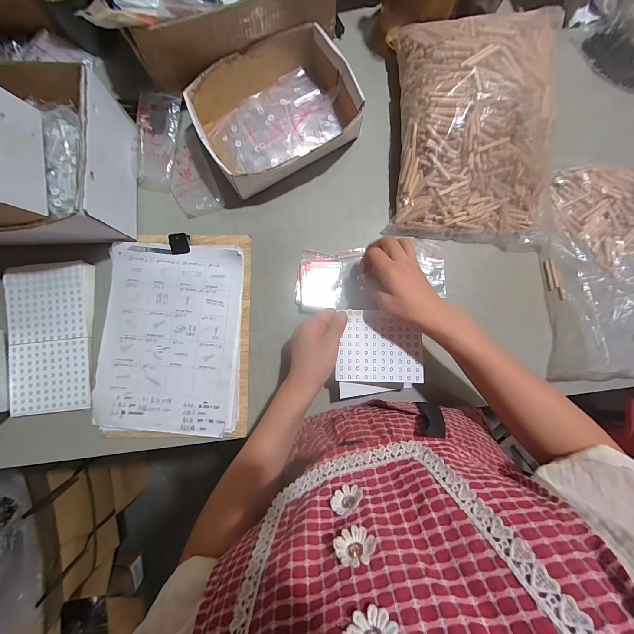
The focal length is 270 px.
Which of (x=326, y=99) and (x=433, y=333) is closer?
(x=433, y=333)

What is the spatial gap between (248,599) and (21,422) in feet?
2.92

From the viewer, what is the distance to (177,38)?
0.37 metres

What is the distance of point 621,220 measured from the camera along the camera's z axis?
0.46 metres

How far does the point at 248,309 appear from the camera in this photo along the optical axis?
1.441ft

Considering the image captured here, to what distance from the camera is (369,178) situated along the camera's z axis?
18.28 inches

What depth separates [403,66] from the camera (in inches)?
17.29

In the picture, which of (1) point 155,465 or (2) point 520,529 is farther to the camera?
(1) point 155,465

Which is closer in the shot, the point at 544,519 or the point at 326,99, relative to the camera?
the point at 544,519

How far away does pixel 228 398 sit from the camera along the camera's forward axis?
0.42m

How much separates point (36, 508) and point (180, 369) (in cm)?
74.0

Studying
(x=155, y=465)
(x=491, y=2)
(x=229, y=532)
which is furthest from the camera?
(x=155, y=465)

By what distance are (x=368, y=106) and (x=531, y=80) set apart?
23.6 centimetres

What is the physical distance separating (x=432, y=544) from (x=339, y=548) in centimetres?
6.0

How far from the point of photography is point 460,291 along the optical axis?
45.2cm

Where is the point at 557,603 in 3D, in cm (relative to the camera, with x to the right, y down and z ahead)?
(11.9, 14.2, 13.4)

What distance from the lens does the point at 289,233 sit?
1.491 ft

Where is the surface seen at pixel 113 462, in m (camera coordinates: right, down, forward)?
(-0.761, 0.543, 1.014)

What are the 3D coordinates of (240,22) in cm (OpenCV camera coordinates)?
(-10.7, -41.0, 37.7)

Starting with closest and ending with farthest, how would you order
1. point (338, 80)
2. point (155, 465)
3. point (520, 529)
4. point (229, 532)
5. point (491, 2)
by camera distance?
point (520, 529), point (229, 532), point (338, 80), point (491, 2), point (155, 465)

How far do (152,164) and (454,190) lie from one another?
0.48m

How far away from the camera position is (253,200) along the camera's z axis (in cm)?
45.1

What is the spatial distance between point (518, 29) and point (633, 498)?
0.58 m
